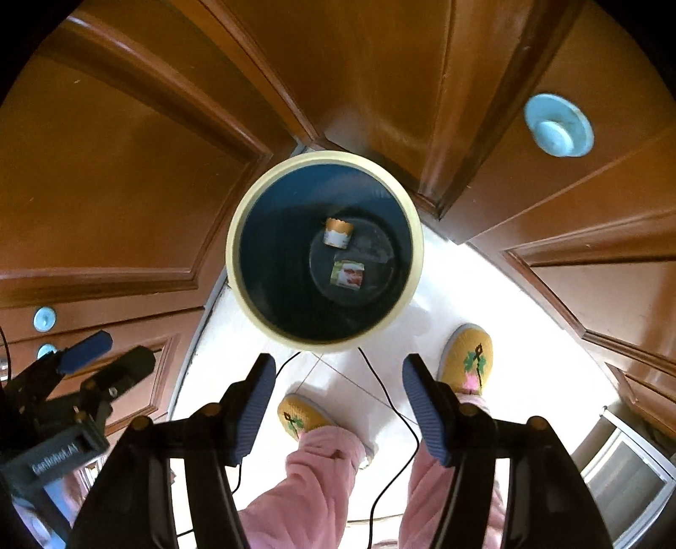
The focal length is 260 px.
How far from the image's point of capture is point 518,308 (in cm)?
46.0

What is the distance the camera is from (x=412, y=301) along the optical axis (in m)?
0.51

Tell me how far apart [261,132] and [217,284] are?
1.109ft

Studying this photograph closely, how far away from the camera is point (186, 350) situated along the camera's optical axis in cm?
55.8

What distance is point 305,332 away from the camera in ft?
1.09

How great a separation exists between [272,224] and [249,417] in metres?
0.34

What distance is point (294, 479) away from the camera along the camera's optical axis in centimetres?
34.8

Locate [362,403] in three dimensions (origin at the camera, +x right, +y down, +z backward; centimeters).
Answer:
(5.3, 25.5, -54.0)

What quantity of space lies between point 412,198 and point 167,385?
0.72m

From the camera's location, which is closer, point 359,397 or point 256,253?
point 256,253

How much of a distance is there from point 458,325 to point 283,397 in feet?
1.42

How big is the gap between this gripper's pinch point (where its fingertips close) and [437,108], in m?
0.18

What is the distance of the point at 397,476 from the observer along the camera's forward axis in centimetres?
52.8

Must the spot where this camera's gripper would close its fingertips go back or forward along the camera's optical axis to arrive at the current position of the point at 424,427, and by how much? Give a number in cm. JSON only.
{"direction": "back", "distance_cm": 4.4}

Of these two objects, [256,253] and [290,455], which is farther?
[290,455]

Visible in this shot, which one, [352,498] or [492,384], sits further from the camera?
[352,498]

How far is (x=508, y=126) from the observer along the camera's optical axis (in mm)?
99

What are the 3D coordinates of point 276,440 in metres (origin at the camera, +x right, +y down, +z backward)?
(-0.163, 0.395, -0.586)

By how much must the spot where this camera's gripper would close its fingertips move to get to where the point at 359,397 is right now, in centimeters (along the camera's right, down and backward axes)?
(4.4, 20.2, -41.2)

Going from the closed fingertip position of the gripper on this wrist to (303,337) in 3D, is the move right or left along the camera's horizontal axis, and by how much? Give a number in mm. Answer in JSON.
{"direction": "left", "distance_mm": 45}

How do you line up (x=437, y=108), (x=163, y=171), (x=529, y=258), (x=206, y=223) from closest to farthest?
(x=437, y=108), (x=163, y=171), (x=529, y=258), (x=206, y=223)

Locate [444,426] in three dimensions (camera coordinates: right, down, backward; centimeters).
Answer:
(3.4, 4.4, -7.0)

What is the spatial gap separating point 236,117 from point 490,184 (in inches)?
13.36

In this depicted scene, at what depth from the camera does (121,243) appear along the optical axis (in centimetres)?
24.9

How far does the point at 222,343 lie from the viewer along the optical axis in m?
0.59

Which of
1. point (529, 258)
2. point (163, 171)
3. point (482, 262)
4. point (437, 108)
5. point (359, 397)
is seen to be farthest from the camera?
point (359, 397)

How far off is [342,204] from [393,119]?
25.1 centimetres
